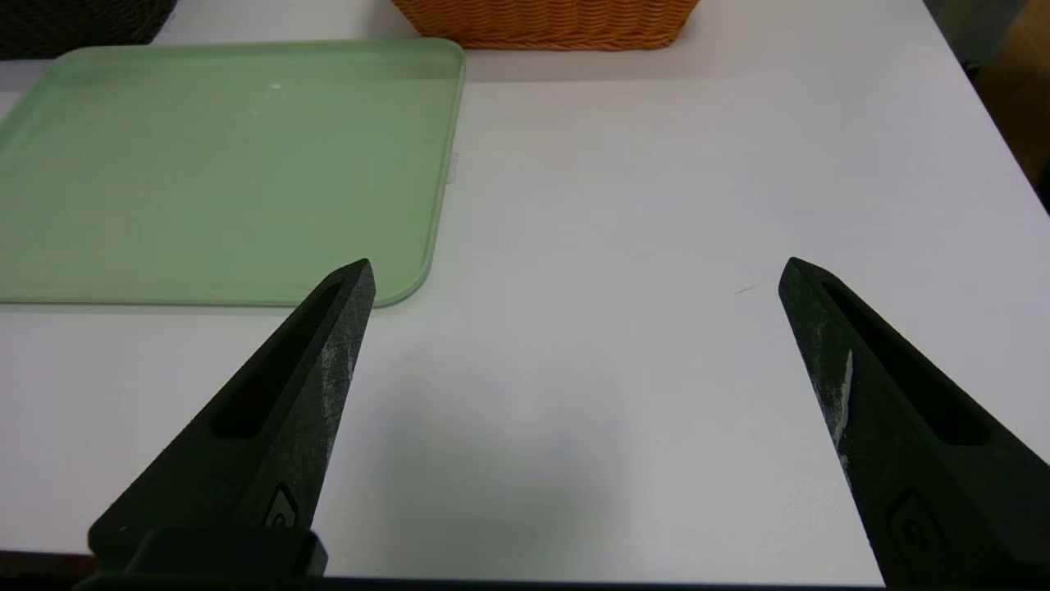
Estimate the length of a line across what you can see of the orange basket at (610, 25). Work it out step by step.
Real span ~ 22.4 cm
Opposite edges: (413, 25), (683, 25)
Span in pixels = 683 - 413 = 270 px
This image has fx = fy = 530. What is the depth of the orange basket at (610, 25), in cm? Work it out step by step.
Distance = focal length * real span / span in pixels = 530 * 22.4 / 270 = 44.0 cm
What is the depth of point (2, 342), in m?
0.339
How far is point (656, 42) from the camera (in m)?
0.444
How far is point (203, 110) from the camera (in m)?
0.444
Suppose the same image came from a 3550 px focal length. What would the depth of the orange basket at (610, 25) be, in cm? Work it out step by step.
Distance = focal length * real span / span in pixels = 3550 * 22.4 / 270 = 294.5 cm
